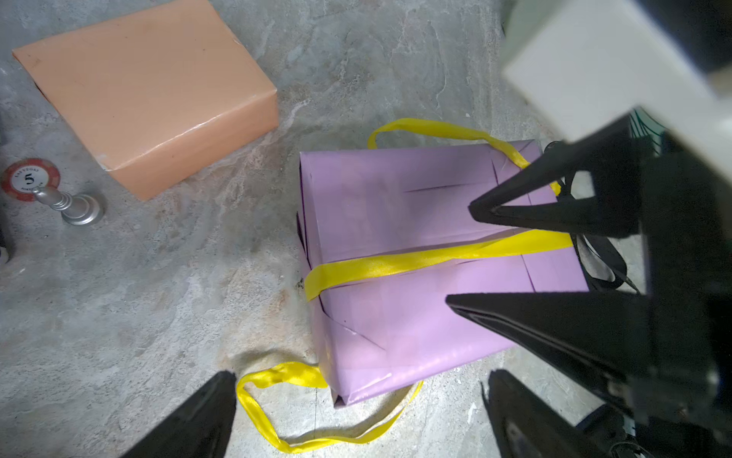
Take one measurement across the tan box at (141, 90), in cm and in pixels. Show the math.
True size ~ 16.9 cm
Edges: (79, 138), (226, 26)
Size in pixels = sqrt((226 - 79)**2 + (138 - 26)**2) = 185 px
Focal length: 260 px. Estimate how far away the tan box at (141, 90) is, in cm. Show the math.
Distance from the camera = focal length * true size / size in pixels = 260 * 16.9 / 185 = 23.8 cm
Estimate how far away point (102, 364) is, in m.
0.226
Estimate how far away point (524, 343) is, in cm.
11.9
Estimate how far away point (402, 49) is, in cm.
41.4
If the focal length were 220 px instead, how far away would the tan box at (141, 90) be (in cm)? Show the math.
Distance from the camera = focal length * true size / size in pixels = 220 * 16.9 / 185 = 20.1 cm
